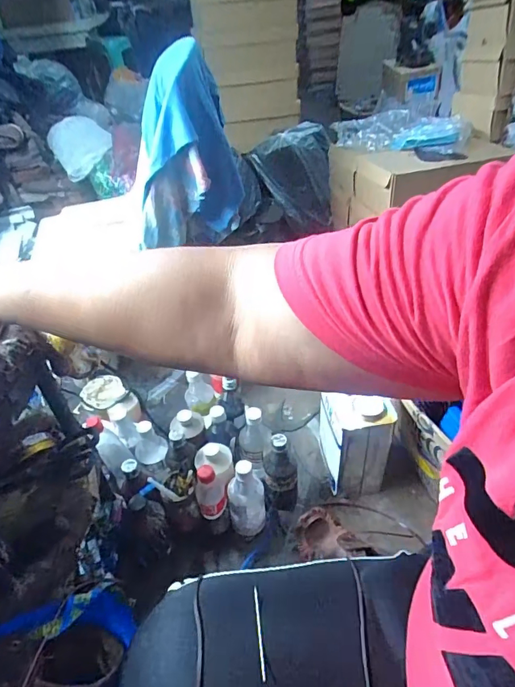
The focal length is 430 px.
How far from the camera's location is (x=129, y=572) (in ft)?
2.627

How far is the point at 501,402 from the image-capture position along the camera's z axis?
0.636 feet

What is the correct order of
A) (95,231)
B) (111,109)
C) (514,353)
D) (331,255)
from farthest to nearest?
1. (111,109)
2. (95,231)
3. (331,255)
4. (514,353)

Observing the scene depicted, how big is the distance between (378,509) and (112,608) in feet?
1.797

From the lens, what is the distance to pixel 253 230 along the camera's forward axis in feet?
5.279

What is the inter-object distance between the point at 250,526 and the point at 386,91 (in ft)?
7.313

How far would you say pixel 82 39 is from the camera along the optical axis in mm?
2015

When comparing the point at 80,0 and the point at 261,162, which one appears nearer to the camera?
the point at 261,162

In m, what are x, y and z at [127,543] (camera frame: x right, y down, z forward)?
(-0.237, 0.365, 0.794)

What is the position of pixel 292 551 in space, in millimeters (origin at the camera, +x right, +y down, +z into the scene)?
(67, 399, 835)

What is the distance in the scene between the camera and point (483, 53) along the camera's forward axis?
995mm

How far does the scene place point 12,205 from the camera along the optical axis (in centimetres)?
159.8

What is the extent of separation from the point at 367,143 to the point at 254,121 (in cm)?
71.4

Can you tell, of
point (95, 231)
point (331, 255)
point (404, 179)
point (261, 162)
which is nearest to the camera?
point (331, 255)

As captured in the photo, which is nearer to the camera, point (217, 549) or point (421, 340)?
point (421, 340)

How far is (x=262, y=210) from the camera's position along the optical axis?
161.8 cm

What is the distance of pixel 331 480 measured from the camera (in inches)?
36.90

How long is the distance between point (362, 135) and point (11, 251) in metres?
1.232

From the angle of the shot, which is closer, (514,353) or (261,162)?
(514,353)

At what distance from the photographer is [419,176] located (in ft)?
3.050

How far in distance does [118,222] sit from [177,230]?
1.165 feet

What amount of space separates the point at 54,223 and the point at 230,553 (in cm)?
98.8

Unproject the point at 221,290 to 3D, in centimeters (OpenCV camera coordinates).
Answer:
(-2.4, -3.6, 29.4)
